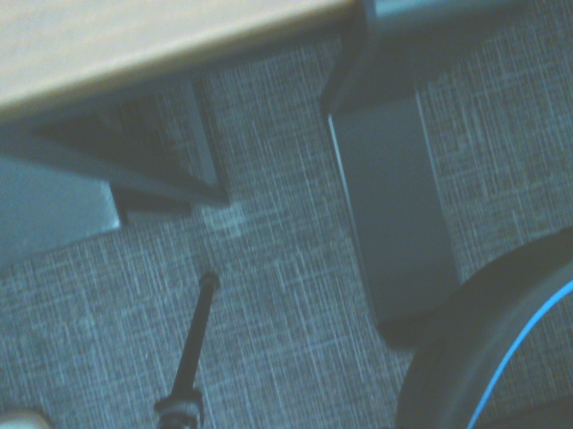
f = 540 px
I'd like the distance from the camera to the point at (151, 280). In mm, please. 876 mm
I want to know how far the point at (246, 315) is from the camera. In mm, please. 877 mm
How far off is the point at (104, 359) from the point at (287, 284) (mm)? 316 mm
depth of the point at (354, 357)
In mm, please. 878 mm
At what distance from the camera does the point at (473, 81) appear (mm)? 871 mm
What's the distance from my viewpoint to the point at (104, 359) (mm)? 875 mm
